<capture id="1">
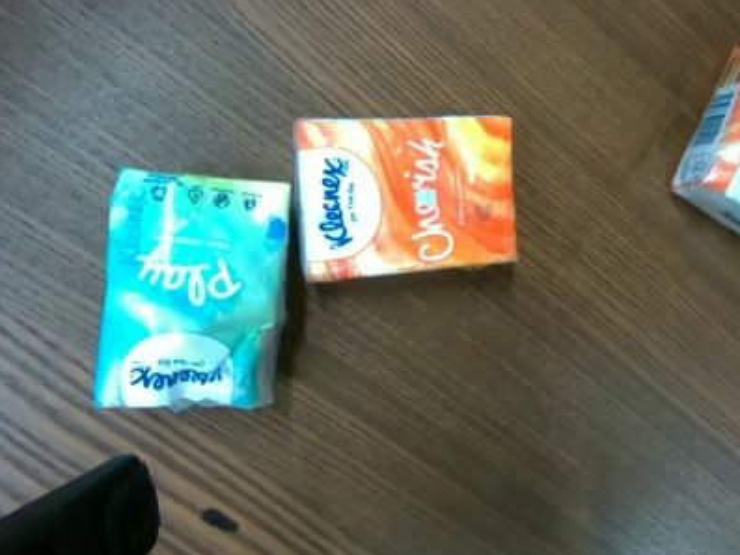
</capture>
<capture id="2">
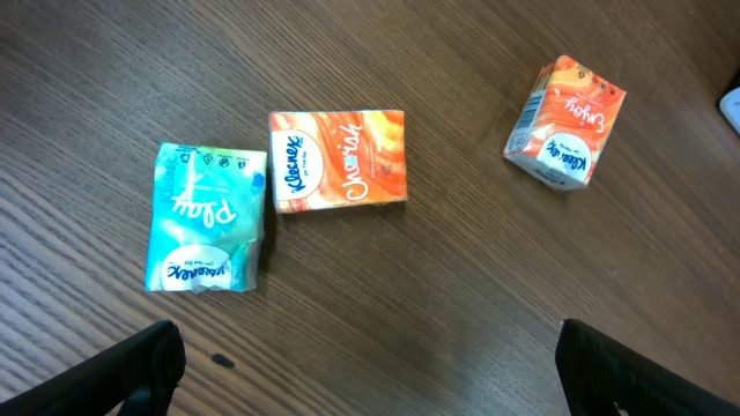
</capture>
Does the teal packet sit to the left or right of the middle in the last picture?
left
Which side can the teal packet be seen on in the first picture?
left
